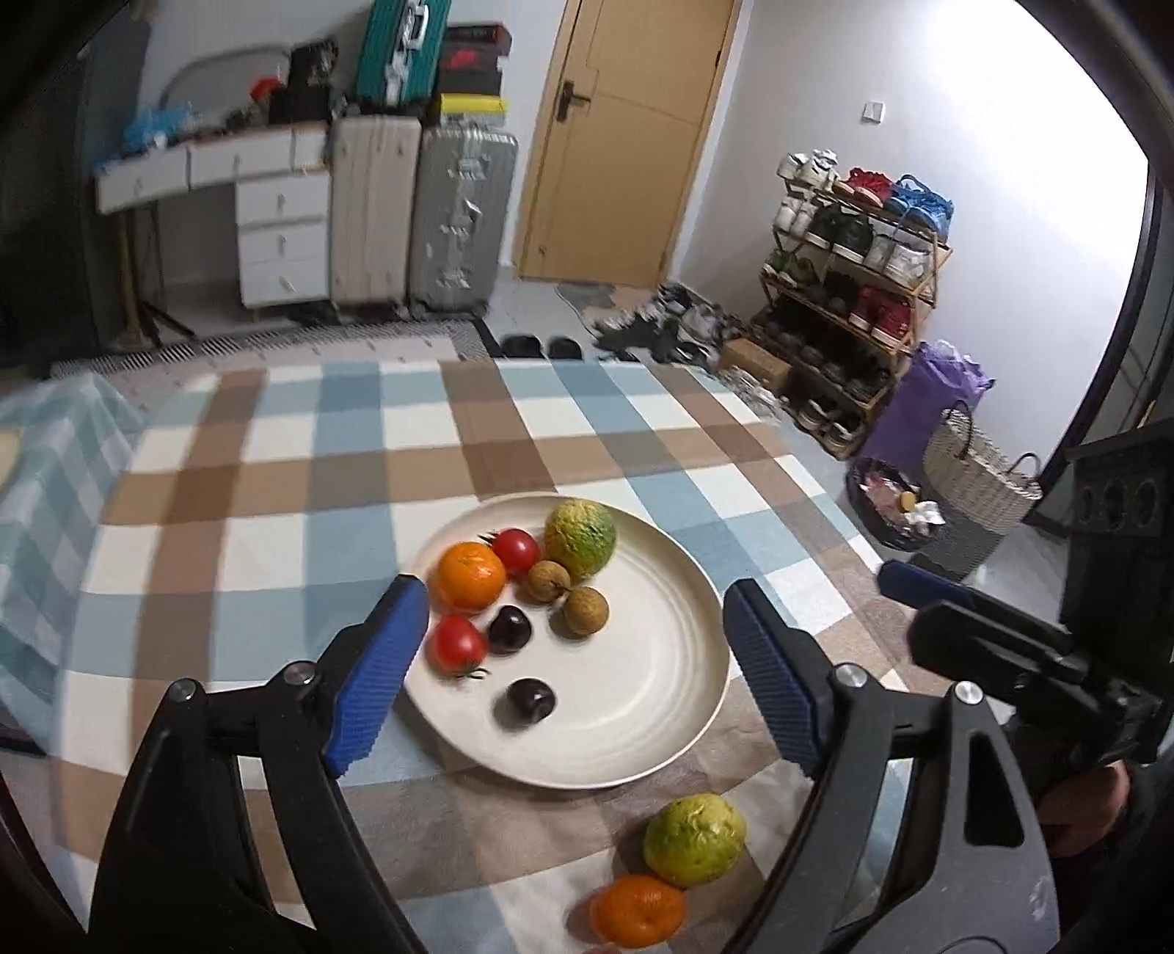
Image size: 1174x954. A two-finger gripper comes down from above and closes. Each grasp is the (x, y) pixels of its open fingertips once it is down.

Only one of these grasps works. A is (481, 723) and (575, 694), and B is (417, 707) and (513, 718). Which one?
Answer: A

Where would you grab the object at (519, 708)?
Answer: [[486, 691], [569, 721]]

